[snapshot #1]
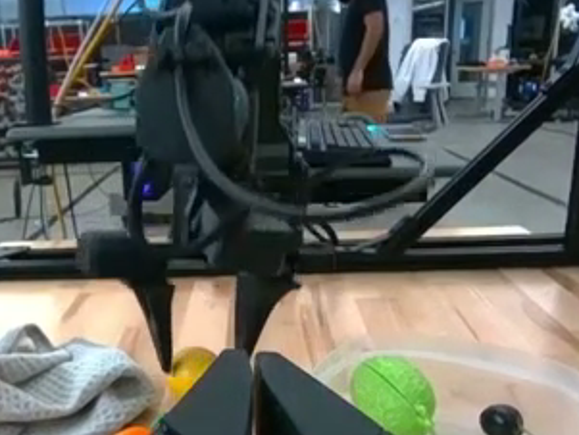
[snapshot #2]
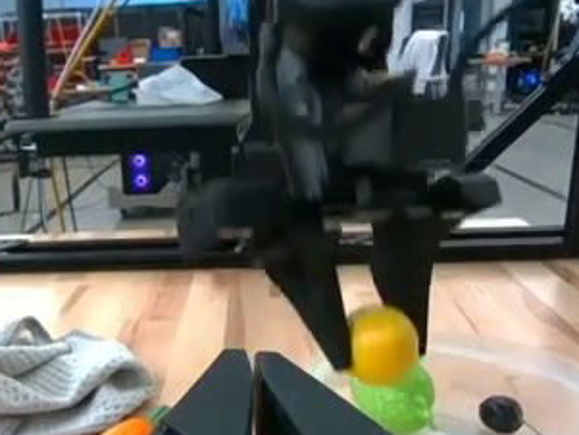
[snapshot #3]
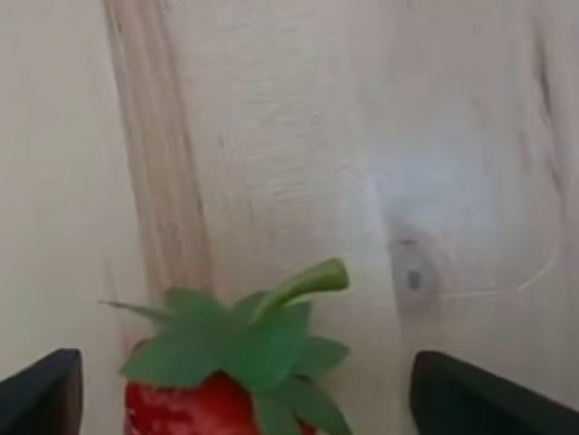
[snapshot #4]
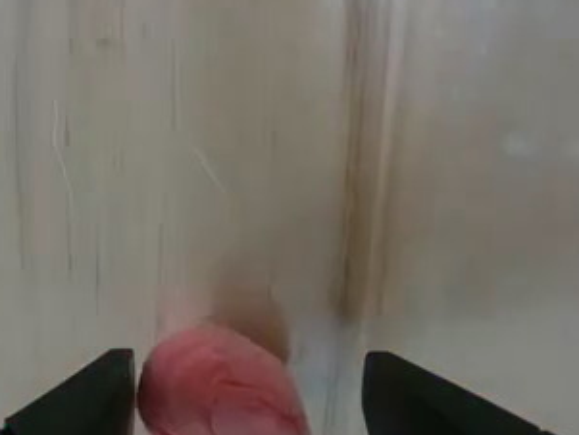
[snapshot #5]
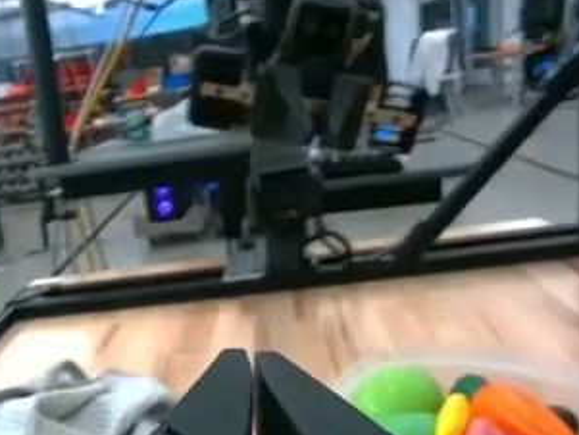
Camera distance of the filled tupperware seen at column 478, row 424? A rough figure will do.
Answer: Estimated at 37 centimetres.
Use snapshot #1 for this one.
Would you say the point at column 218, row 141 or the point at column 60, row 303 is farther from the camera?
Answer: The point at column 60, row 303 is further.
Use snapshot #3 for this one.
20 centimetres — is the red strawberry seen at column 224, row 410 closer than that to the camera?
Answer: yep
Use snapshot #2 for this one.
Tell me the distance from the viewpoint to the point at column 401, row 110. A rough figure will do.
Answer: Looks like 31 centimetres.
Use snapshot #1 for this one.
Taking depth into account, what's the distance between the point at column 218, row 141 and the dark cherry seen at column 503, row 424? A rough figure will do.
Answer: Approximately 25 centimetres.
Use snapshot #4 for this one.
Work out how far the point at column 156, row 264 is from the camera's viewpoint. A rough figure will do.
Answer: Looks like 13 centimetres.
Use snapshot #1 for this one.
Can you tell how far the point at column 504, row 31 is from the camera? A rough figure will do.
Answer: Looks like 467 centimetres.
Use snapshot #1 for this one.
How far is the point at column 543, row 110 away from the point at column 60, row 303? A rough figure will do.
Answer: Best guess: 56 centimetres.
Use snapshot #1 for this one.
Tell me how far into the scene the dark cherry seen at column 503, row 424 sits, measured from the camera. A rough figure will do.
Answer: About 41 centimetres from the camera.
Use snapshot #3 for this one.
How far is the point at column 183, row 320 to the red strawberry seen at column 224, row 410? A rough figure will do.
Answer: Best guess: 2 centimetres.
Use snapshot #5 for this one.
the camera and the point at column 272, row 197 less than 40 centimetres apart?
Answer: nope
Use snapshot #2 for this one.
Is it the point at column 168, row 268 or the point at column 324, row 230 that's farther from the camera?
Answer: The point at column 168, row 268.
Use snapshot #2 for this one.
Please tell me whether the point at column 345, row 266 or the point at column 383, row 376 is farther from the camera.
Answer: My answer is the point at column 345, row 266.
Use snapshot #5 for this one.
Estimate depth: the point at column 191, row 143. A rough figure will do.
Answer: The point at column 191, row 143 sits about 106 centimetres away.
